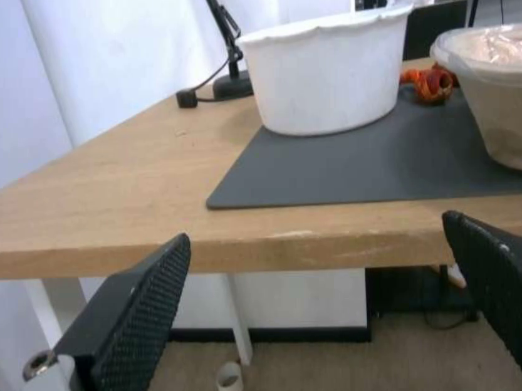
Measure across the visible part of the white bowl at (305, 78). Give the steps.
True size ≈ 17.6 cm
Opposite edges: (253, 87), (401, 62)
Size in pixels = sqrt((401 - 253)^2 + (87 - 62)^2) = 150 px
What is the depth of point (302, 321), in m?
1.114
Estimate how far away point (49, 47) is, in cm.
86.1
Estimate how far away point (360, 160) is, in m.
0.284
